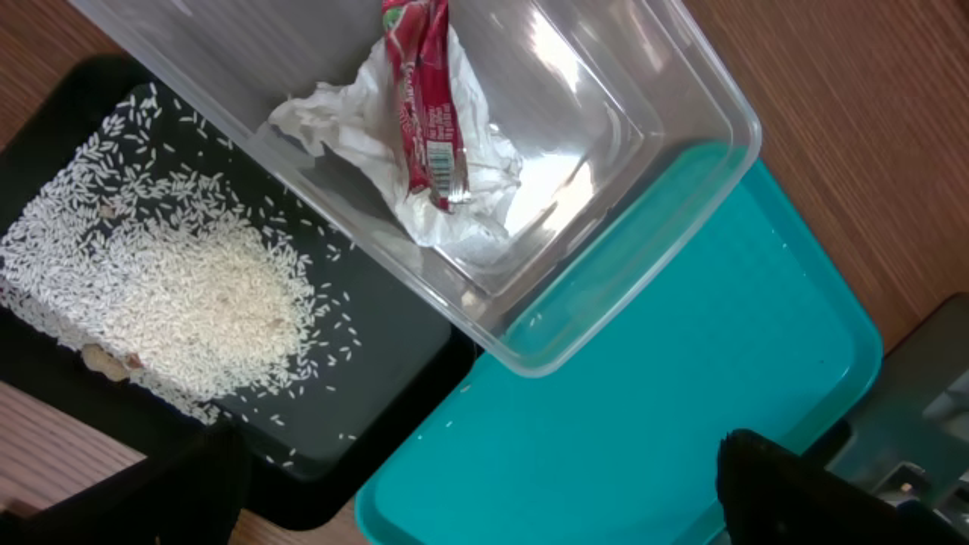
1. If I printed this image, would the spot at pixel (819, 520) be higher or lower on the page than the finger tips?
The spot at pixel (819, 520) is lower in the image.
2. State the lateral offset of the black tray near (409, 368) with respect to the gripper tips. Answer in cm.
Around 5.7 centimetres left.
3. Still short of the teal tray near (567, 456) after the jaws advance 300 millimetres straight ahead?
No.
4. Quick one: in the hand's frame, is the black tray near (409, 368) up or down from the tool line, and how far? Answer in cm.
You'd move 14.8 centimetres down.
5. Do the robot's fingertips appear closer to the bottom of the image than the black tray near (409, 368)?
Yes.
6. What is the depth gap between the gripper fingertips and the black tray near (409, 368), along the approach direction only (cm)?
About 22.2 centimetres.
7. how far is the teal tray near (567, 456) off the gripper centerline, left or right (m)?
Approximately 0.067 metres right.
